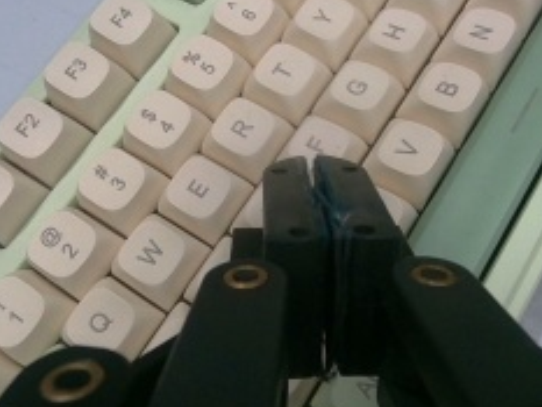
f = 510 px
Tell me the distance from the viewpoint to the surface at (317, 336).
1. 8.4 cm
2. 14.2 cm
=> 1
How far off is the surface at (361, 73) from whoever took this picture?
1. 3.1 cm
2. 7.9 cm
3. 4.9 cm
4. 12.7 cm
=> 4
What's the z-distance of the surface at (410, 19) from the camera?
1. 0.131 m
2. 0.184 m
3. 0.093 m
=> 1
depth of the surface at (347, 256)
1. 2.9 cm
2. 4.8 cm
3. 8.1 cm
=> 3
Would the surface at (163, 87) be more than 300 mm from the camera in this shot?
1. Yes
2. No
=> 2
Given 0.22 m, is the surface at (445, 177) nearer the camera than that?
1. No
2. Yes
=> 2
